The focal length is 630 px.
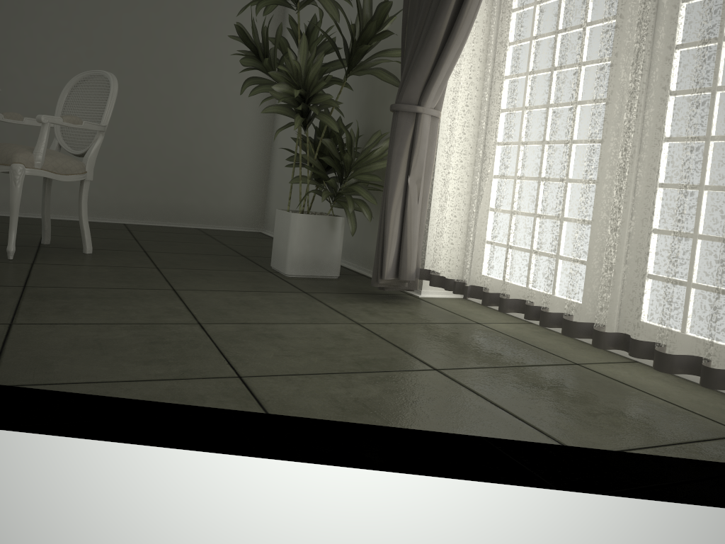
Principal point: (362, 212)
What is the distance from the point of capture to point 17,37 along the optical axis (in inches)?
197

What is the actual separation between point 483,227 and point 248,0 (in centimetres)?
395

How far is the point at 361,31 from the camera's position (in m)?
3.21

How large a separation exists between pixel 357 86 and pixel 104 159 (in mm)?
2470

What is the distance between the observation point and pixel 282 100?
3191mm

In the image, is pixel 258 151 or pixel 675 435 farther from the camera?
pixel 258 151

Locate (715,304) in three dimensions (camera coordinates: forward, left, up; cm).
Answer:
(168, -95, -25)

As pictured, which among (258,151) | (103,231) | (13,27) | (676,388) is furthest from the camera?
(258,151)

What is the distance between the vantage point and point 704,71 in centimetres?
176

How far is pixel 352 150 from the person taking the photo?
136 inches

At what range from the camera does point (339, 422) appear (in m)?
1.70

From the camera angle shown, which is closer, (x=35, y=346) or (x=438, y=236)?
(x=35, y=346)

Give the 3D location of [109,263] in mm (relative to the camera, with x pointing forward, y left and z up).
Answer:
(3269, 1324, -266)

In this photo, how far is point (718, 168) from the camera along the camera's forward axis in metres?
1.78

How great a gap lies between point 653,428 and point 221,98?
4847mm

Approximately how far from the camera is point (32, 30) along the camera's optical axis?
5.03m

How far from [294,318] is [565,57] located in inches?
56.2

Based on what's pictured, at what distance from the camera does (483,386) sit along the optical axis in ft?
5.97

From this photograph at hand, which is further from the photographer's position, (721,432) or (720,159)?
(720,159)

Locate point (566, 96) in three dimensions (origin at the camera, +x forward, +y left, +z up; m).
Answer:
(2.34, -0.76, 0.43)

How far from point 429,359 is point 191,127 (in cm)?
417

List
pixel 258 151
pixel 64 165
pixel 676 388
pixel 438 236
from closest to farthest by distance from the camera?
1. pixel 676 388
2. pixel 438 236
3. pixel 64 165
4. pixel 258 151

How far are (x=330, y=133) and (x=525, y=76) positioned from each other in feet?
5.05
